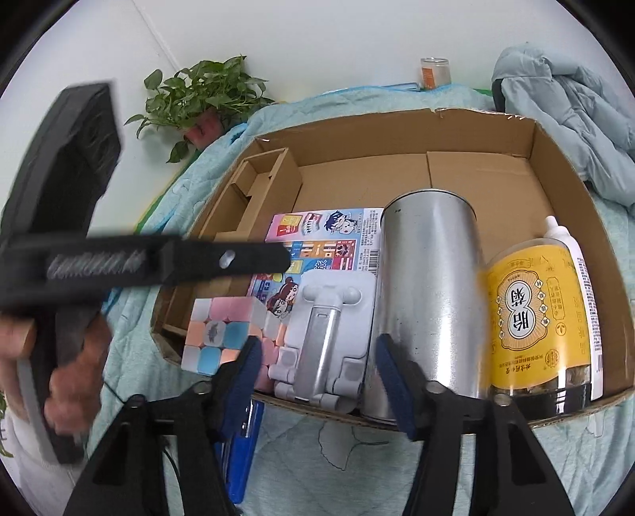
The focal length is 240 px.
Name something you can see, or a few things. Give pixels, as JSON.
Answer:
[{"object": "stand", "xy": [325, 337]}, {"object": "box", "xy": [516, 138]}, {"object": "booklet", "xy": [318, 238]}]

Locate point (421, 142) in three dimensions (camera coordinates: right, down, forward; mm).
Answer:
(122, -160, 242)

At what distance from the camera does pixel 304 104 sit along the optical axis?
54.4cm

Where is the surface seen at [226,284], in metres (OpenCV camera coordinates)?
(-0.076, 0.005, 0.196)

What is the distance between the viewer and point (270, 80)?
23.53 inches

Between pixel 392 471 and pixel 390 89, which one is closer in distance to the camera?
pixel 392 471

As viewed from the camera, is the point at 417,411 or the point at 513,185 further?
the point at 513,185

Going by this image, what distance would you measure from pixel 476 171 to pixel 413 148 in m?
0.081

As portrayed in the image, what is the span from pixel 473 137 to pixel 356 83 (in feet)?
1.783

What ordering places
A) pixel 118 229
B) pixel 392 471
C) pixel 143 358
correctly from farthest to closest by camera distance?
pixel 118 229 → pixel 143 358 → pixel 392 471

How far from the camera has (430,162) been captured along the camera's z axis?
24.9cm

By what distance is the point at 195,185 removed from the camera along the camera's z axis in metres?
0.419

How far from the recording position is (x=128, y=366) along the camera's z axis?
0.262m

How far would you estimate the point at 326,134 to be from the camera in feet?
0.859

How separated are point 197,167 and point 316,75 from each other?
17.97 inches

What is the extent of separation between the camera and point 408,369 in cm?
8.7

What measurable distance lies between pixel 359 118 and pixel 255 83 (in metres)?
0.635

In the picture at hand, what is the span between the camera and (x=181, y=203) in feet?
1.294
